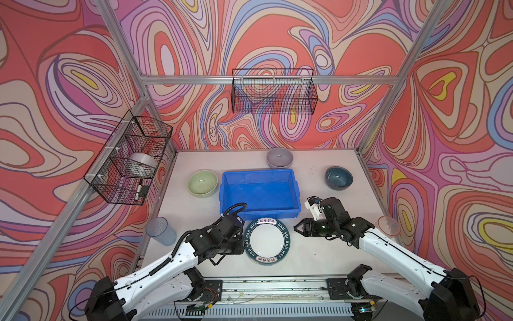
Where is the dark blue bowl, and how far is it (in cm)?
(338, 178), 109.0 cm
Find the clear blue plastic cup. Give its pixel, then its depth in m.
(166, 233), 0.756 m
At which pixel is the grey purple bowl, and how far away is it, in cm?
(279, 157), 115.7 cm
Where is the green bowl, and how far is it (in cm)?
(201, 183), 105.3 cm
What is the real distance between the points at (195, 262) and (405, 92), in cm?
112.3
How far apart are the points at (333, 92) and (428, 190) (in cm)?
60.7
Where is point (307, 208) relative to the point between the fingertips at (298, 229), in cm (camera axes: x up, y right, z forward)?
9.0, 2.7, -3.2
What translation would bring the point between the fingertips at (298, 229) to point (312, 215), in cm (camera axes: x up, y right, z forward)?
7.3, 3.8, -7.0
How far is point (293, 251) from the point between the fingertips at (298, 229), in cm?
11.6
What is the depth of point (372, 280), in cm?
61.2
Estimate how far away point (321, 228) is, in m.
0.699
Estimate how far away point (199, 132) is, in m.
1.179
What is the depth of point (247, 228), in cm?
86.9
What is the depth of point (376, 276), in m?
0.618
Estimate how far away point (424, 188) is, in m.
0.794
